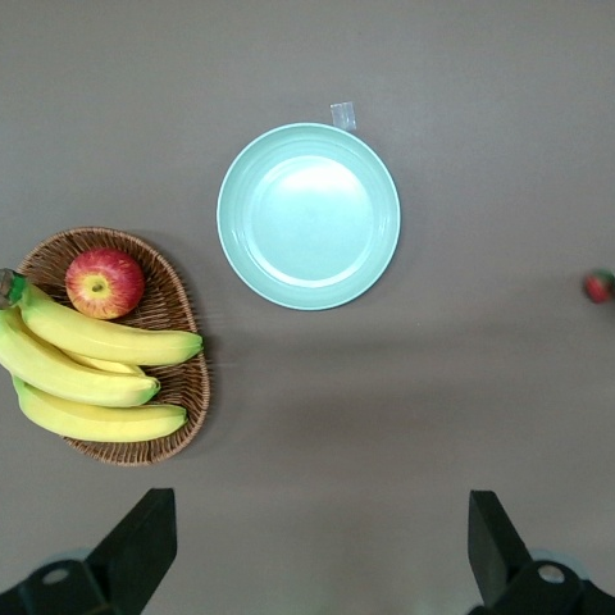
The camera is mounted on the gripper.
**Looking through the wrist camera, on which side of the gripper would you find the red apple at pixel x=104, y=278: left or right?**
left

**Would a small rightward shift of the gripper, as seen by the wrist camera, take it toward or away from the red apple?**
away from

